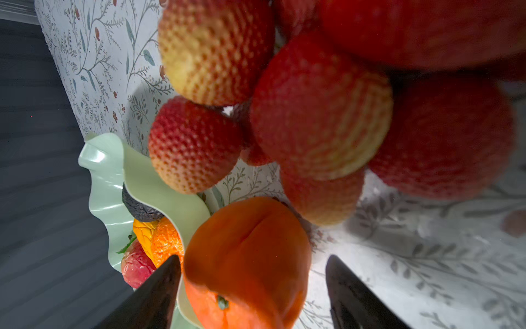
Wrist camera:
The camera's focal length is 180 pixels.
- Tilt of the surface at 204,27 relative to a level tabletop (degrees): 42
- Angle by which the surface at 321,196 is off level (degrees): 20
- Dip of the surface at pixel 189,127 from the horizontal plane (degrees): 47
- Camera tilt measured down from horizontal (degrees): 50
